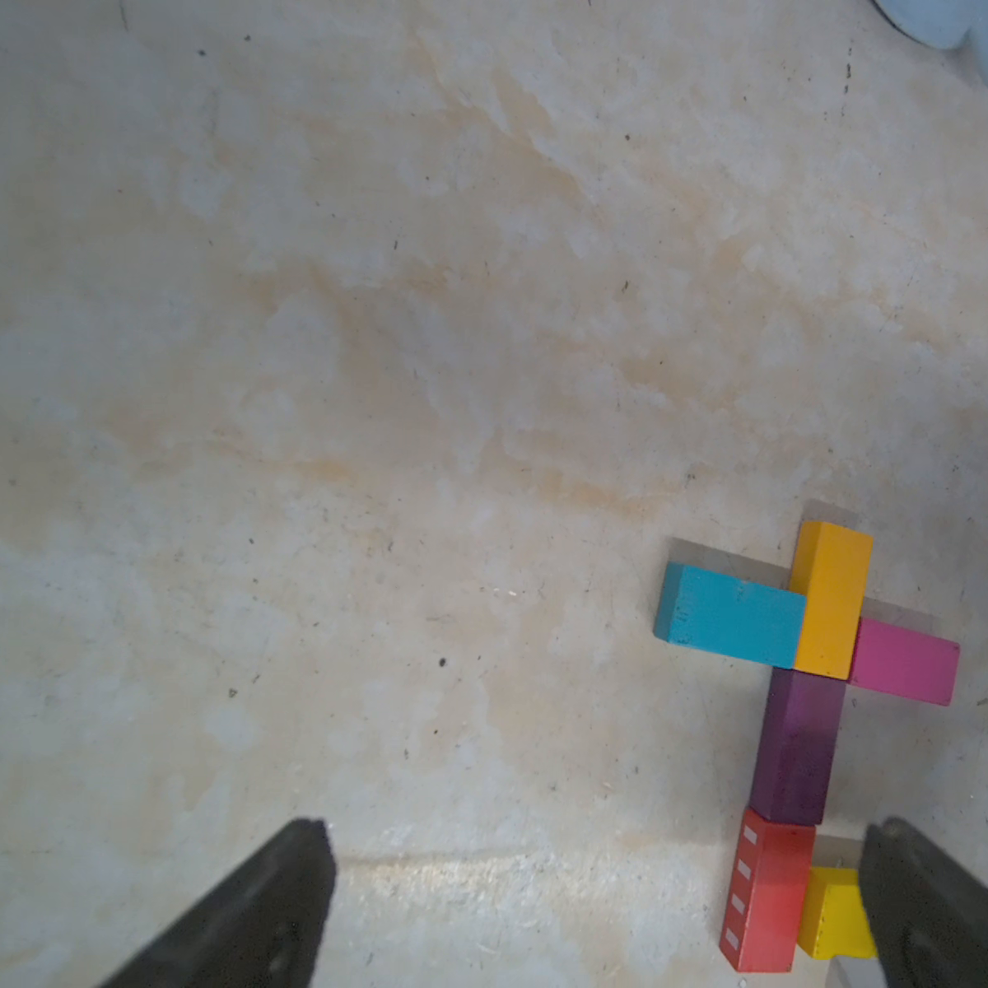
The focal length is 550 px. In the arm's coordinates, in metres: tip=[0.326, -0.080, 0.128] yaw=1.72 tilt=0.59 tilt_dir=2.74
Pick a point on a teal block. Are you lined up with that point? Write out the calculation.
Teal block: at (723, 615)
Where the gripper would land: (474, 671)
Error right in the image ≈ 0.096 m
Error up in the image ≈ 0.017 m
Image right, in the arm's axes = (cos(yaw), sin(yaw)) = (cos(1.72), sin(1.72)) = (-0.149, 0.989)
Image up, in the arm's axes = (-sin(yaw), cos(yaw)) = (-0.989, -0.149)
Move = error right × image right + error up × image up = 0.096 × (-0.149, 0.989) + 0.017 × (-0.989, -0.149) = (-0.031, 0.092) m
Target = tip + move = (0.326, -0.080) + (-0.031, 0.092) = (0.295, 0.012) m
Length of the move = √((-0.031)² + 0.092²) = 0.097 m
Lined up (within 0.02 m)? 0.097 ≥ 0.02, so no
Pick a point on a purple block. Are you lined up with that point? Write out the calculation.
Purple block: at (800, 729)
Where the gripper would land: (474, 671)
Error right in the image ≈ 0.133 m
Error up in the image ≈ -0.030 m
Image right, in the arm's axes = (cos(yaw), sin(yaw)) = (cos(1.72), sin(1.72)) = (-0.149, 0.989)
Image up, in the arm's axes = (-sin(yaw), cos(yaw)) = (-0.989, -0.149)
Move = error right × image right + error up × image up = 0.133 × (-0.149, 0.989) + (-0.030) × (-0.989, -0.149) = (0.010, 0.136) m
Target = tip + move = (0.326, -0.080) + (0.010, 0.136) = (0.336, 0.056) m
Length of the move = √(0.010² + 0.136²) = 0.136 m
Lined up (within 0.02 m)? 0.136 ≥ 0.02, so no
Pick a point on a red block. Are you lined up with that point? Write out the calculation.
Red block: at (767, 893)
Where the gripper would land: (474, 671)
Error right in the image ≈ 0.116 m
Error up in the image ≈ -0.090 m
Image right, in the arm's axes = (cos(yaw), sin(yaw)) = (cos(1.72), sin(1.72)) = (-0.149, 0.989)
Image up, in the arm's axes = (-sin(yaw), cos(yaw)) = (-0.989, -0.149)
Move = error right × image right + error up × image up = 0.116 × (-0.149, 0.989) + (-0.090) × (-0.989, -0.149) = (0.072, 0.128) m
Target = tip + move = (0.326, -0.080) + (0.072, 0.128) = (0.398, 0.048) m
Length of the move = √(0.072² + 0.128²) = 0.147 m
Lined up (within 0.02 m)? 0.147 ≥ 0.02, so no
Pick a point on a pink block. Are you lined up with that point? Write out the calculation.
Pink block: at (904, 664)
Where the gripper would land: (474, 671)
Error right in the image ≈ 0.187 m
Error up in the image ≈ -0.008 m
Image right, in the arm's axes = (cos(yaw), sin(yaw)) = (cos(1.72), sin(1.72)) = (-0.149, 0.989)
Image up, in the arm's axes = (-sin(yaw), cos(yaw)) = (-0.989, -0.149)
Move = error right × image right + error up × image up = 0.187 × (-0.149, 0.989) + (-0.008) × (-0.989, -0.149) = (-0.020, 0.186) m
Target = tip + move = (0.326, -0.080) + (-0.020, 0.186) = (0.306, 0.106) m
Length of the move = √((-0.020)² + 0.186²) = 0.187 m
Lined up (within 0.02 m)? 0.187 ≥ 0.02, so no
